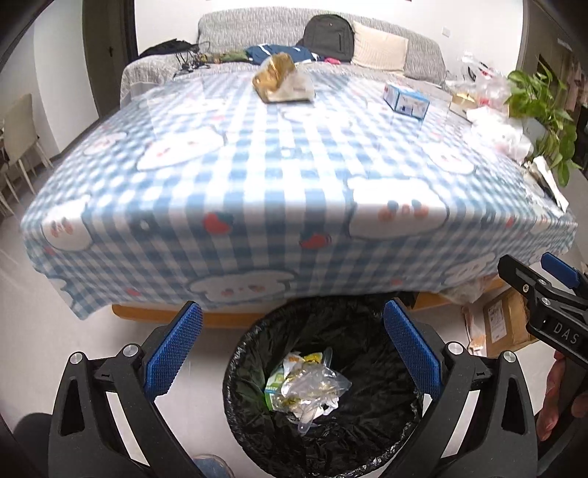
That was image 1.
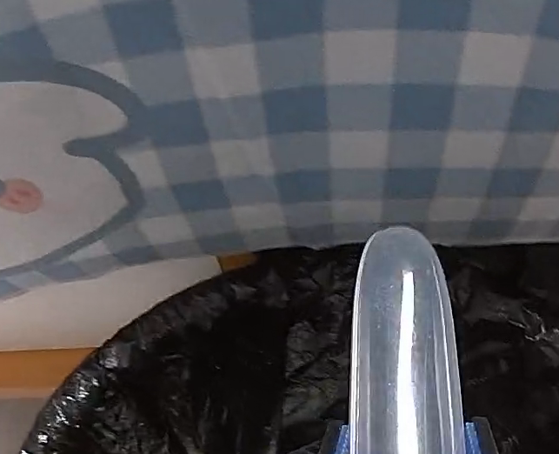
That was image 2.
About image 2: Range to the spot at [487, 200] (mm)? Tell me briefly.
Around 152 millimeters.

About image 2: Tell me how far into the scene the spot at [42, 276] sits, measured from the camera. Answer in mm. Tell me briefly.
Roughly 180 millimeters.

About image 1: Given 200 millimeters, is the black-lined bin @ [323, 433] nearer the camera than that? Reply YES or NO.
NO

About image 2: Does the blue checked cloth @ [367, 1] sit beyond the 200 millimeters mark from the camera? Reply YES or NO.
NO

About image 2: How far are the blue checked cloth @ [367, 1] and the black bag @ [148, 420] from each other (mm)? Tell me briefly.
Approximately 182 millimeters.

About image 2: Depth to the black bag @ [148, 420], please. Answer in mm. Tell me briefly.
Close to 211 millimeters.

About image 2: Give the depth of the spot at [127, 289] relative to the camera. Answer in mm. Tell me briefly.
229 millimeters or so.

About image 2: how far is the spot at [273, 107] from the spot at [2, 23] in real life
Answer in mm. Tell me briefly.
Close to 66 millimeters.

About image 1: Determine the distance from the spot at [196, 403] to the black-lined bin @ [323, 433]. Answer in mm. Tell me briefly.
Somewhere around 314 millimeters.

